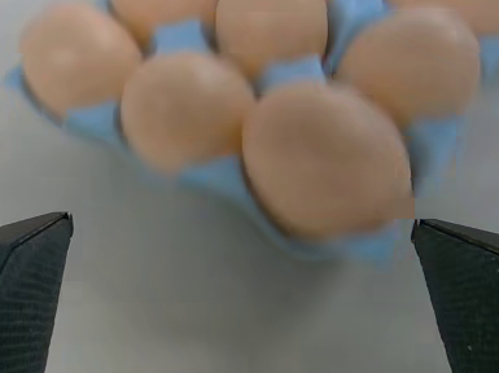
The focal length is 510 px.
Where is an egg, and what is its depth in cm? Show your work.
Location: (79, 55)
Endpoints: (23, 73), (130, 37)
Span in the image = √((130 - 23)² + (73 - 37)²) = 113 px
Actual span ≈ 3.7 cm
Distance = focal length × actual span / span in the image = 510 × 3.7 / 113 = 16.7 cm
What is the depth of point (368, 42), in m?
0.149
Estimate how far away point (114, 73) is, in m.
0.164
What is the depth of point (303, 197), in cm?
12.6
